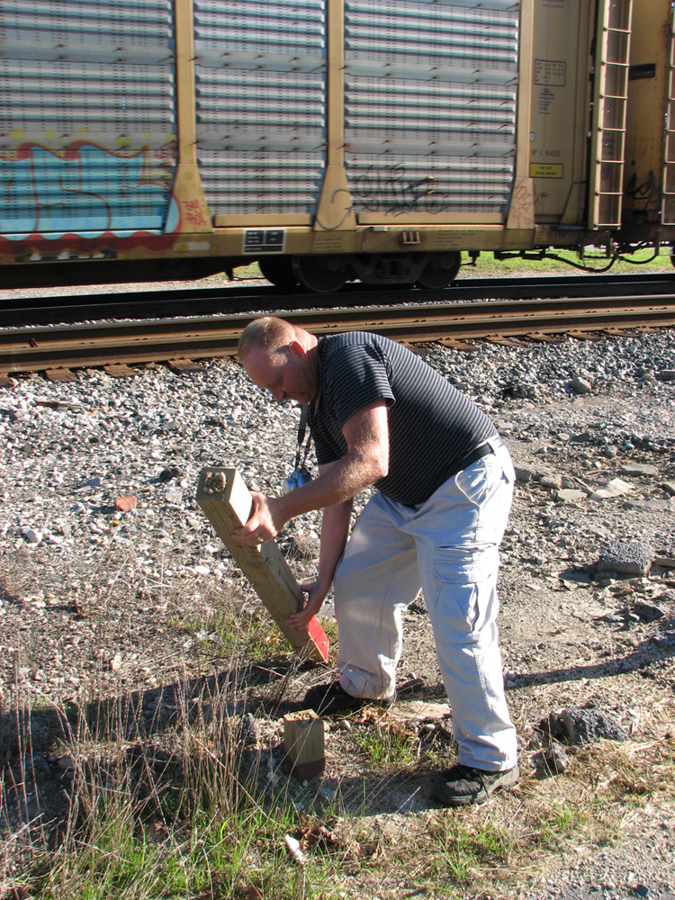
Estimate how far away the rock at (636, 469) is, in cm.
532.4
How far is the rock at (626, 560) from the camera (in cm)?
400.4
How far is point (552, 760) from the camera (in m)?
2.705
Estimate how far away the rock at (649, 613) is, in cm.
360.7
